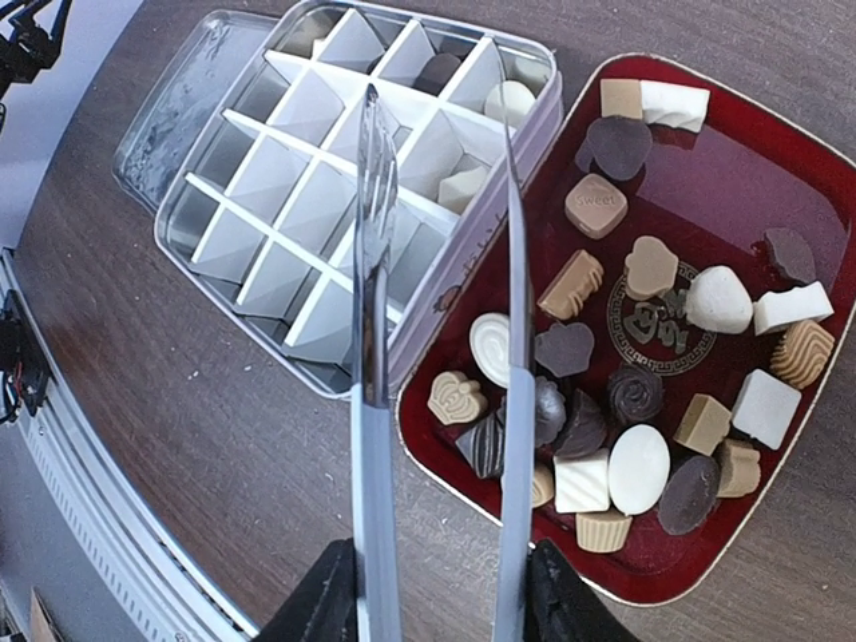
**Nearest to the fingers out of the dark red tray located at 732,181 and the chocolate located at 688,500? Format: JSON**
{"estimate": "chocolate"}

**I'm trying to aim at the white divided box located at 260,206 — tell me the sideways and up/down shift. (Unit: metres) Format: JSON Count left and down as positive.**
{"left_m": 0.100, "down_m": -0.049}

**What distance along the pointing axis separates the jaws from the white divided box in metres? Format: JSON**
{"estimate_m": 0.180}

